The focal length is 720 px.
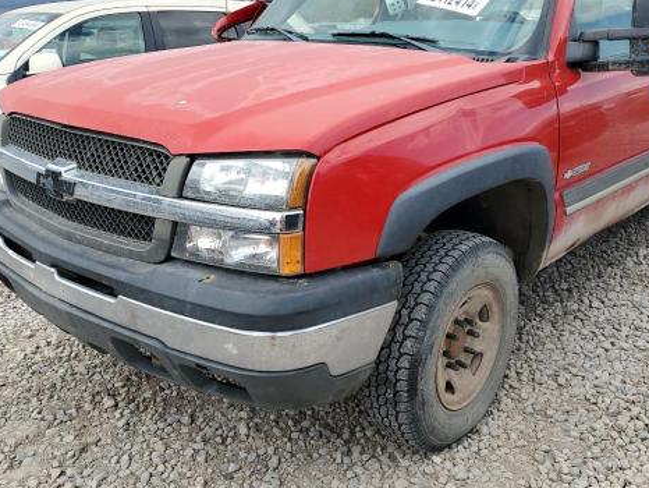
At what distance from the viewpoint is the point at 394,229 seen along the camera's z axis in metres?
2.10

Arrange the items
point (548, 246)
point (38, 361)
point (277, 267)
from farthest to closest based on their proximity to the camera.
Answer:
1. point (38, 361)
2. point (548, 246)
3. point (277, 267)

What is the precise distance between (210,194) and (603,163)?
188cm

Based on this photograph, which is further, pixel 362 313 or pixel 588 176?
pixel 588 176

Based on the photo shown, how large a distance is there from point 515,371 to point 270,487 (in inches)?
48.3

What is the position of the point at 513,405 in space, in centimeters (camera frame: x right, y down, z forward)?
(77, 65, 290)

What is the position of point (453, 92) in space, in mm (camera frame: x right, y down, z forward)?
(421, -493, 2311)

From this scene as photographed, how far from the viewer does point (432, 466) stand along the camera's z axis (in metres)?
2.56

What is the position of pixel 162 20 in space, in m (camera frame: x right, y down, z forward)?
(-1.28, -1.76, 5.72)

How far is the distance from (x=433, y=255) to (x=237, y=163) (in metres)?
0.75

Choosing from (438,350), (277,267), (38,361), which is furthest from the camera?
(38,361)

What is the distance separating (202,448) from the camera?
273 centimetres

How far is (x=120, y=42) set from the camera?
5.54m

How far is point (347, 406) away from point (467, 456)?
0.55m

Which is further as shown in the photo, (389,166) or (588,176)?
(588,176)

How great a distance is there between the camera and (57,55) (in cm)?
515

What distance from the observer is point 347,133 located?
2.01 meters

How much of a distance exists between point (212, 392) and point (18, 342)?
1765 mm

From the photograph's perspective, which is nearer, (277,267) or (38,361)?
(277,267)

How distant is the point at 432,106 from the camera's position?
224cm

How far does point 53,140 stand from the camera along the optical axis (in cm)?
249

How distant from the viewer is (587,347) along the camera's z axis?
130 inches

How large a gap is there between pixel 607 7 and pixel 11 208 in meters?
2.66
